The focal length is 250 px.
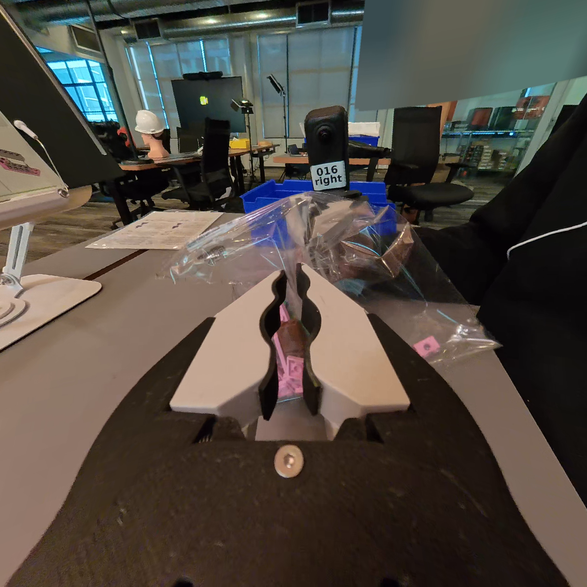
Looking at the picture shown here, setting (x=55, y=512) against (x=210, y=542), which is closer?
(x=210, y=542)

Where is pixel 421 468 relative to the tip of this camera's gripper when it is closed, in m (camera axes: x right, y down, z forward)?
(0.026, 0.050, -0.103)

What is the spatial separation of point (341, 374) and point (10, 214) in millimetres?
380

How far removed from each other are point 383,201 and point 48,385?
65.5 cm

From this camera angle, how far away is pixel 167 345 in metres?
0.283

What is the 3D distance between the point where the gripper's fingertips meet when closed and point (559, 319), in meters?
0.241

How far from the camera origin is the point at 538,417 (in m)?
0.208

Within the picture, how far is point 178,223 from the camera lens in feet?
2.157

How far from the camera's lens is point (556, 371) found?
0.206m

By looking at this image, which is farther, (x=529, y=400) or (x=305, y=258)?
(x=529, y=400)

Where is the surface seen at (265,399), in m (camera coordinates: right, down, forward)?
(-0.008, 0.031, 0.073)

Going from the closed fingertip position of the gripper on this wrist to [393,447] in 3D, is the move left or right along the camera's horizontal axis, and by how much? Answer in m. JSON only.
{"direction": "right", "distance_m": 0.023}

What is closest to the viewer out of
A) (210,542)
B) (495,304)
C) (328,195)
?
(210,542)

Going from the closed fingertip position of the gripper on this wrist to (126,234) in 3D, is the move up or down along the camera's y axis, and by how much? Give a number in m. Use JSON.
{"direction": "up", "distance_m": 0.124}

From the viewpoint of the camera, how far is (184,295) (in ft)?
1.207

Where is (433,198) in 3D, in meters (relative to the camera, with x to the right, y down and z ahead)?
(1.005, -0.678, 1.766)

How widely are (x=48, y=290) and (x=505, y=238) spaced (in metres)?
0.657

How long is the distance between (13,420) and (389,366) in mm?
311

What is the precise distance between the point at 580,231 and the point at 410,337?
0.557ft

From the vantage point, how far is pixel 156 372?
0.240 ft

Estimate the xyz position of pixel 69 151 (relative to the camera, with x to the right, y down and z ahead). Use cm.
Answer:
(-31.6, -20.1, 34.7)

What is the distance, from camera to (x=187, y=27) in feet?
16.331

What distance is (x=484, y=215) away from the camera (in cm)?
34.4

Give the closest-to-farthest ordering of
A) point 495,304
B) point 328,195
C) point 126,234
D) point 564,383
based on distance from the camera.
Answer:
1. point 328,195
2. point 564,383
3. point 495,304
4. point 126,234

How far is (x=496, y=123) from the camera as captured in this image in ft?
13.982

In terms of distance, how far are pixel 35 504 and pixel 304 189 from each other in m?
0.642

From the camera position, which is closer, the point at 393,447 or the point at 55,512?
the point at 393,447
